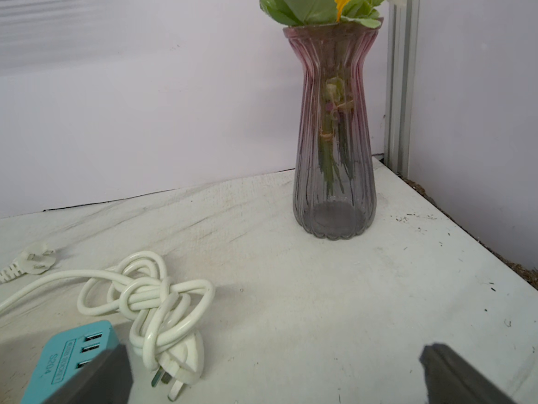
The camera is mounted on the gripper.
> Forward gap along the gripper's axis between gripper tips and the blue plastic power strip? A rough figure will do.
93 mm more.
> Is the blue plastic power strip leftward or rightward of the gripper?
Should be left.
